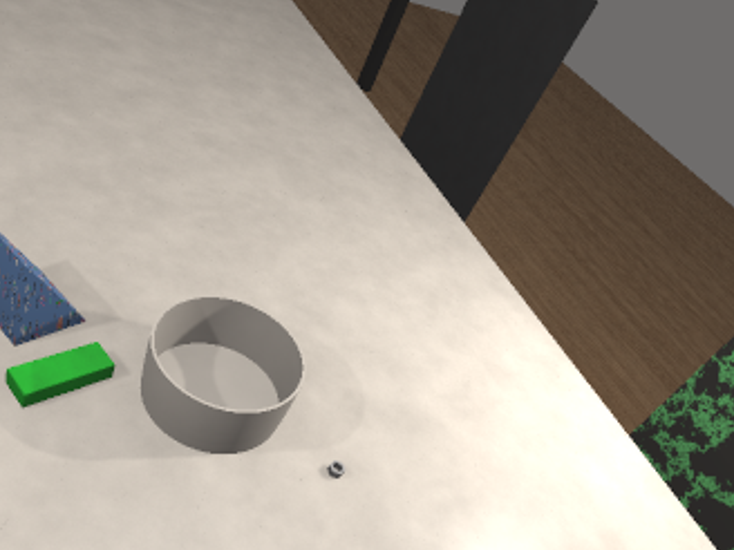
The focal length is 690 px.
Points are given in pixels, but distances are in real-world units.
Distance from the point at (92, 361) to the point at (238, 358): 170 millimeters
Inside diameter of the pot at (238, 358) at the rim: 156 millimeters
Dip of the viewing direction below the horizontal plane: 33 degrees
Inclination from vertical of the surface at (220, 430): 2 degrees
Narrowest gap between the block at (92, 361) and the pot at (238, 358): 28 millimeters
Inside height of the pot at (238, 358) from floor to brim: 70 millimeters
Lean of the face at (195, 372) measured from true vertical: 90 degrees
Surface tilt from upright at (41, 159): 90 degrees
